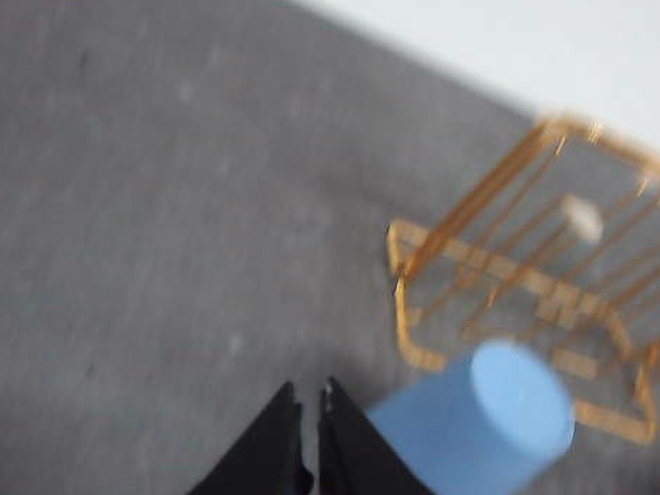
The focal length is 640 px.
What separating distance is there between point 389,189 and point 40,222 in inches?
11.48

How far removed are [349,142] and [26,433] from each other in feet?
1.218

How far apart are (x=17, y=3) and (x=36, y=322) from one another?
0.281 m

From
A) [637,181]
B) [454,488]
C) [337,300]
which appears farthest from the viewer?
[637,181]

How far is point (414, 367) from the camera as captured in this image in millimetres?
437

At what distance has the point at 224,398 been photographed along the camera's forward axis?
0.351 m

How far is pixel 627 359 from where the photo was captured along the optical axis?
0.563 metres

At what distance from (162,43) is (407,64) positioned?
312 millimetres

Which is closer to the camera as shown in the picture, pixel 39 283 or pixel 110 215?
pixel 39 283

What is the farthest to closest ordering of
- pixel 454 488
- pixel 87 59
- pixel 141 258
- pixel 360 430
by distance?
pixel 87 59 > pixel 141 258 > pixel 454 488 > pixel 360 430

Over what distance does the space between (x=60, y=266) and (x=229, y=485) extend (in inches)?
11.89

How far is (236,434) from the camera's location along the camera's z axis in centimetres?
34.1

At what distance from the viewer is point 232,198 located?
458 mm

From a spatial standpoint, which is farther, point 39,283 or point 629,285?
point 629,285

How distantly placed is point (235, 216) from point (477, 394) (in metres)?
0.223

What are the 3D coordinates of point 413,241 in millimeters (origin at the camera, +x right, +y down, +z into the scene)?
(68, -5, 528)

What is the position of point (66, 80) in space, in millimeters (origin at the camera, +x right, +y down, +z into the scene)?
(-186, -118, 452)

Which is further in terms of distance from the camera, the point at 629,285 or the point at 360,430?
the point at 629,285

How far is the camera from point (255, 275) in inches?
16.59

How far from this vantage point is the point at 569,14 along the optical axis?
2.469ft

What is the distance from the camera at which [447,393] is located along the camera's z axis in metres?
0.302

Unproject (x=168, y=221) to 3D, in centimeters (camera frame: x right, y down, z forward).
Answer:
(-10.5, -1.7, 41.5)

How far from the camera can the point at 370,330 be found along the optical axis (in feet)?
1.440
